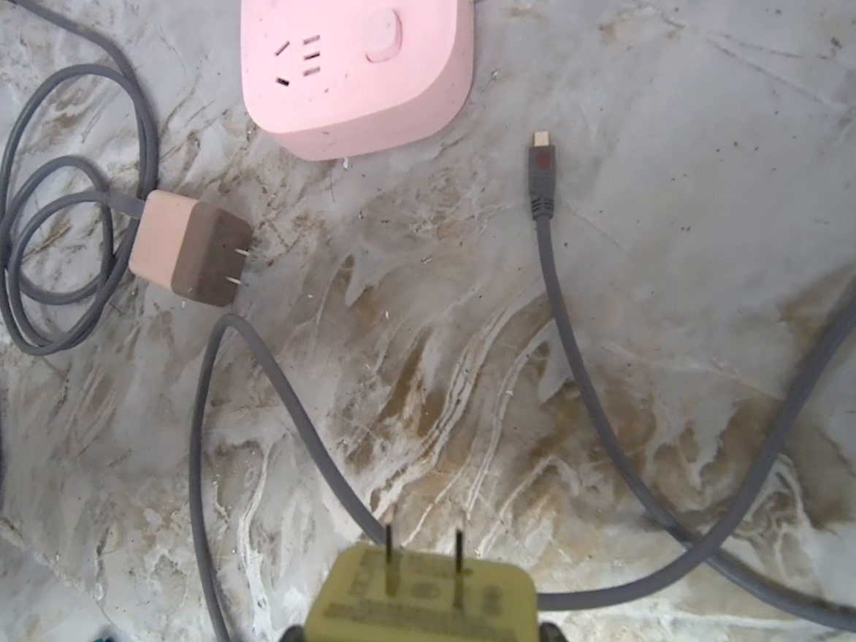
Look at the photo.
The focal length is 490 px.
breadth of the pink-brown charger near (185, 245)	0.047 m.
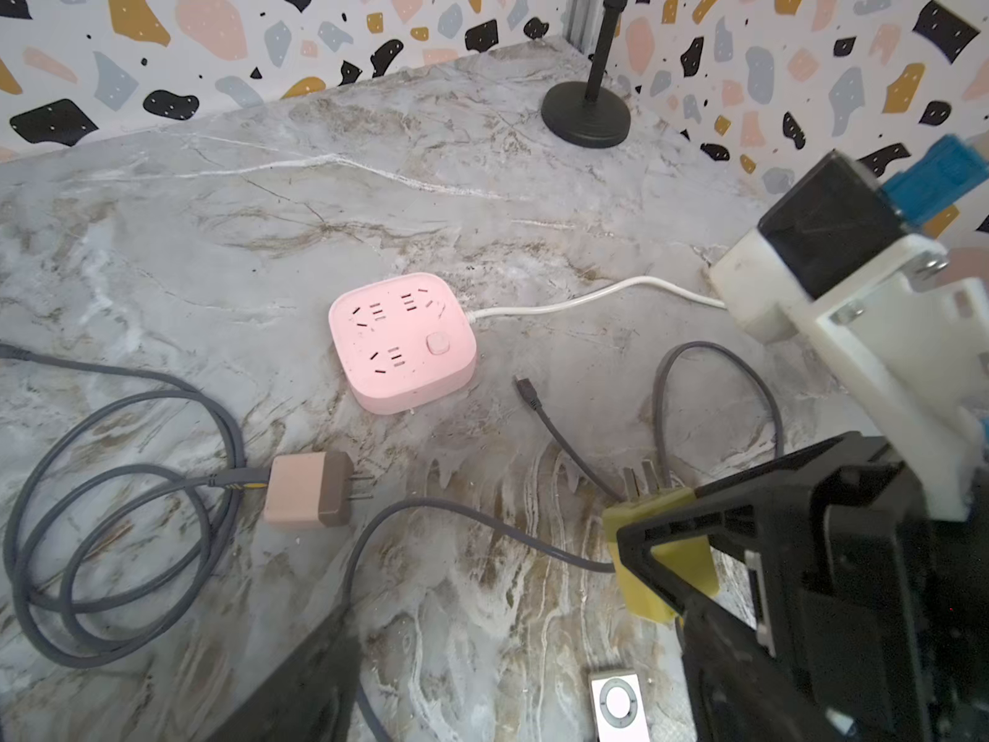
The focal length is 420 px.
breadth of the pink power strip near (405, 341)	0.098 m.
